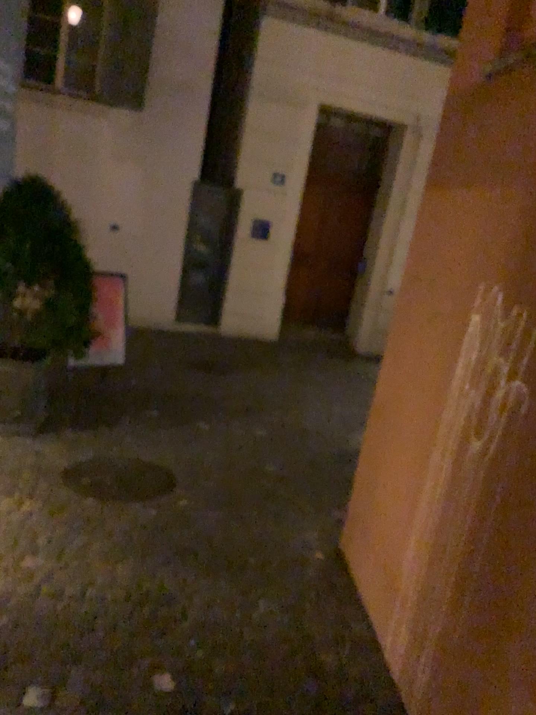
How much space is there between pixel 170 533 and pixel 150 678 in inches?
42.7

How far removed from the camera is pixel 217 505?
3832 millimetres

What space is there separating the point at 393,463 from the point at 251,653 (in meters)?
1.05

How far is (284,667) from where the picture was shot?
2514 mm

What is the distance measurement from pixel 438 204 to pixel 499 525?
1530 mm

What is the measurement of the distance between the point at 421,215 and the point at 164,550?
218 centimetres

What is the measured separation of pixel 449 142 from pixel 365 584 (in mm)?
2156

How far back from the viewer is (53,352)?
173 inches

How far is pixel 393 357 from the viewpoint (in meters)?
3.06

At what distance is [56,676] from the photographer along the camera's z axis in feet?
7.43

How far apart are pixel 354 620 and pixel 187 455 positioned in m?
2.03

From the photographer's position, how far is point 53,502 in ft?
11.4

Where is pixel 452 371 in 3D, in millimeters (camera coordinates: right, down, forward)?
(736, 87, 2395)

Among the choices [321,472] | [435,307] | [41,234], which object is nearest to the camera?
[435,307]

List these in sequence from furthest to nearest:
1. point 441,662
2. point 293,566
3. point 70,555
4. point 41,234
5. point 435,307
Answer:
point 41,234 → point 293,566 → point 70,555 → point 435,307 → point 441,662

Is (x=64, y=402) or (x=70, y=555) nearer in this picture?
(x=70, y=555)

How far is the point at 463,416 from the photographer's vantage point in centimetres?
225

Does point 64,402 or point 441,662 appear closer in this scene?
point 441,662

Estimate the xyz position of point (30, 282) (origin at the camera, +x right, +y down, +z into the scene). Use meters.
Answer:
(-1.66, -0.47, 4.23)

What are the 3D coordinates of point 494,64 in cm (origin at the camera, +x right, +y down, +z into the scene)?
(94, -118, 249)

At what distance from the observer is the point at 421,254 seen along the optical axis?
9.68ft

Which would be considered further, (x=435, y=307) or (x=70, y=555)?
(x=70, y=555)

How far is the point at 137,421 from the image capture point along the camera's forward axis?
16.4 ft
